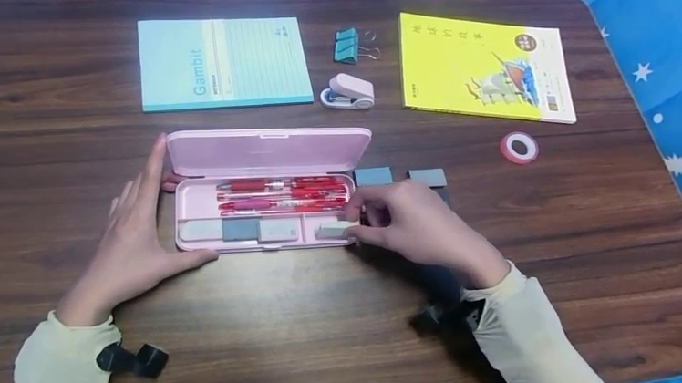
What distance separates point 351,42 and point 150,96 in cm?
27.3

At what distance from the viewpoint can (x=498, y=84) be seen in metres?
0.618

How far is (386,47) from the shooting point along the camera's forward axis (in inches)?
23.64

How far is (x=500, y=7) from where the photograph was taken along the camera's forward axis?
685 millimetres

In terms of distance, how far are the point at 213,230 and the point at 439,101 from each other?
345mm

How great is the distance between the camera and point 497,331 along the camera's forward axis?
0.404m

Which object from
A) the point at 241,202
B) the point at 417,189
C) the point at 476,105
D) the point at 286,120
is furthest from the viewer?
the point at 476,105

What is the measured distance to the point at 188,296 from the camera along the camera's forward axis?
0.445 metres

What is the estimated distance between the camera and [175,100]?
50.6 cm

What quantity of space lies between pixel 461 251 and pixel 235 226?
0.743ft

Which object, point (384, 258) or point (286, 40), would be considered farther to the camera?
point (286, 40)

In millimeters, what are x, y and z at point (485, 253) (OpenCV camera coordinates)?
(127, 61, 411)

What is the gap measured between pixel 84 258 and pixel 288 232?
0.209 metres

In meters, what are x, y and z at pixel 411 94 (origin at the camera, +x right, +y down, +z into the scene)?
(0.091, -0.142, 0.583)

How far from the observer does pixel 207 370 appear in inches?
16.85

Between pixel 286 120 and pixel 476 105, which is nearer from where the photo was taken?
pixel 286 120

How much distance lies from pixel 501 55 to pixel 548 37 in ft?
0.283

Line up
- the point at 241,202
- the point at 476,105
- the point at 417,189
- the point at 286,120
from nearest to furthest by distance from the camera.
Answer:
the point at 417,189
the point at 241,202
the point at 286,120
the point at 476,105

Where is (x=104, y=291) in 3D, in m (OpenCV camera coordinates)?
(-0.208, 0.098, 0.368)

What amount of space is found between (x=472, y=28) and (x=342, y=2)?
0.629 feet

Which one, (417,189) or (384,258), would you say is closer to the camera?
(417,189)

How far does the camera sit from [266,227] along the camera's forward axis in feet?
1.531

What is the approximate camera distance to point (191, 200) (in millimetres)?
468
